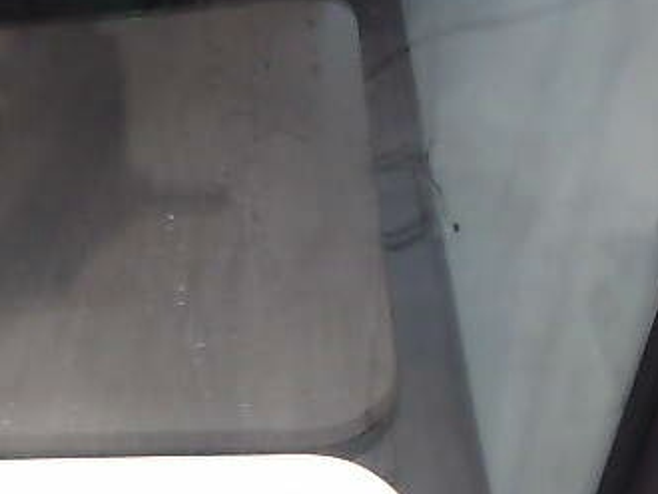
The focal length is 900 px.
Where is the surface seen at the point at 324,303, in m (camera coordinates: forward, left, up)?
(0.501, 0.003, -0.031)

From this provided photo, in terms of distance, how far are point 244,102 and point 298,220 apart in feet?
0.457

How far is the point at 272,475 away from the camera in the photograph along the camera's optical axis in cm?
41.7

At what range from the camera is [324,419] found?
0.441 metres

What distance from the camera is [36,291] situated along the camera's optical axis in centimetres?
51.0

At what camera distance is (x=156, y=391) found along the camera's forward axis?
1.489ft

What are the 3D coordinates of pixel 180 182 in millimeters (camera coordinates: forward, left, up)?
(586, 96, 42)

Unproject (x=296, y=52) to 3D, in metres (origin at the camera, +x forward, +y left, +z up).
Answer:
(0.703, 0.026, 0.148)

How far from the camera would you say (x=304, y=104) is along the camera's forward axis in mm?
651

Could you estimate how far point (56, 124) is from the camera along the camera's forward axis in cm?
64.0

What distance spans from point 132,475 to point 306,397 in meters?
0.094

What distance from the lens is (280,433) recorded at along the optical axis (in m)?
0.435

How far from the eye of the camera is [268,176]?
1.935 feet

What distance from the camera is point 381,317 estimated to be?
0.493 metres

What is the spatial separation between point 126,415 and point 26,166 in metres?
0.237

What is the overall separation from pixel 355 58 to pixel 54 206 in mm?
258

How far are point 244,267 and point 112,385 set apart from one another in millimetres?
109

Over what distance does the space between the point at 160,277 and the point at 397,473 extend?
0.176 m
